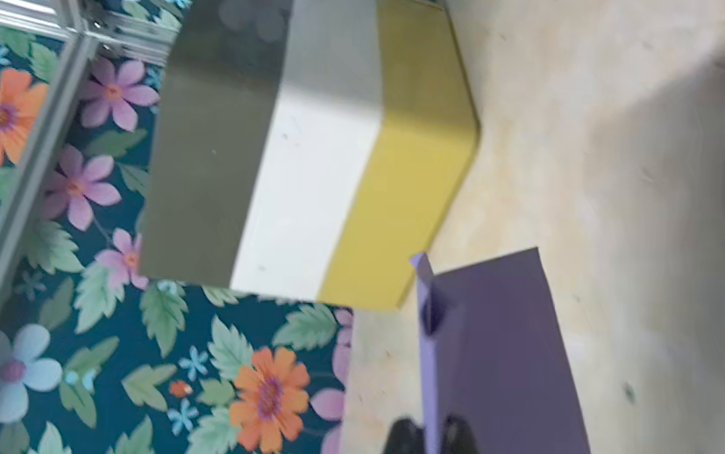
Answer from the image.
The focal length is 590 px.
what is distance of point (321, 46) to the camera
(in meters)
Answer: 0.427 meters
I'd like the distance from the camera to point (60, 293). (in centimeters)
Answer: 72.0 centimeters
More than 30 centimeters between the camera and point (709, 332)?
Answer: no
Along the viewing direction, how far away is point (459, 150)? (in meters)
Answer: 0.424 meters
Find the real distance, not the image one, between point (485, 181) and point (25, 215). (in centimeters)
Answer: 54.0 centimeters
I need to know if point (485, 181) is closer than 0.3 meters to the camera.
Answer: no
